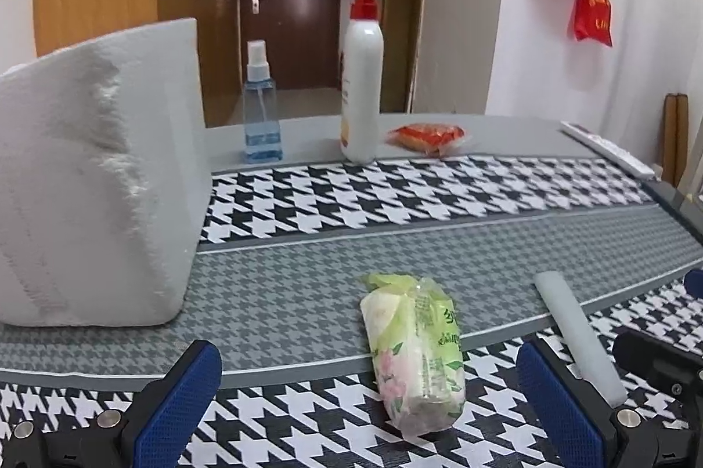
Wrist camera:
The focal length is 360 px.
Which way the green tissue pack at [417, 349] moves to reach the white foam box at [69, 181], left or right in the image: left.
the foam strip at [577, 336] is the destination; in depth from the camera, the white foam box at [69, 181] goes farther
Measured against the foam strip at [577, 336], the green tissue pack at [417, 349] falls to the left in the image.
Sliding the white foam box at [69, 181] over to the green tissue pack at [417, 349] would move it in the image in this vertical direction: down.
The answer for where the foam strip at [577, 336] is vertically in the image relative to the white foam box at [69, 181] is down.
